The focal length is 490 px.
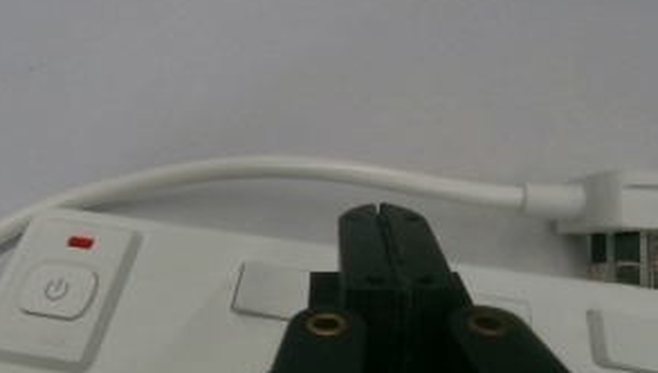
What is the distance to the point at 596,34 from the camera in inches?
8.59

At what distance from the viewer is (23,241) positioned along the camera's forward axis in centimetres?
12.9

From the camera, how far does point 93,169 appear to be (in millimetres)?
172

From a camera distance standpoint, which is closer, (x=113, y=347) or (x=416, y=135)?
(x=113, y=347)

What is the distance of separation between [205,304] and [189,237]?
2.0 centimetres

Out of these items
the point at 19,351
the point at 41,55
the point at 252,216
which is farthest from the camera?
the point at 41,55

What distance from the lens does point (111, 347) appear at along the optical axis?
113 millimetres

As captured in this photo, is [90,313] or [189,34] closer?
[90,313]

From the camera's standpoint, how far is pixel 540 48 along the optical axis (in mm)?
213

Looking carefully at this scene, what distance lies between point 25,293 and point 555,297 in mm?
133

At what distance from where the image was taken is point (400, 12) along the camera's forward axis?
224 millimetres

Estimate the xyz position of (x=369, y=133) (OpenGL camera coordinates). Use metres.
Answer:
(0.015, 0.019, -0.184)

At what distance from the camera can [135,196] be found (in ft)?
0.544

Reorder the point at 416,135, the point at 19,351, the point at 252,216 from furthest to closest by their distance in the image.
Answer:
the point at 416,135
the point at 252,216
the point at 19,351

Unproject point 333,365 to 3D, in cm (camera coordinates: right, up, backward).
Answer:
(0.1, -2.4, -6.4)

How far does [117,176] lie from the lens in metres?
0.158

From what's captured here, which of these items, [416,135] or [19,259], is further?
[416,135]

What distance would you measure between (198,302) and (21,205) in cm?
8.7

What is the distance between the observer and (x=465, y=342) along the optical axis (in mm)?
68

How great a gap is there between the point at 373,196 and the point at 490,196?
0.041 metres

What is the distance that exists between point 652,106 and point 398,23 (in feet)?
0.354

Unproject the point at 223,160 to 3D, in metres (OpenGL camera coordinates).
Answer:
(-0.033, 0.008, -0.151)

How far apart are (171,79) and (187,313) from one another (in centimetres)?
11.2
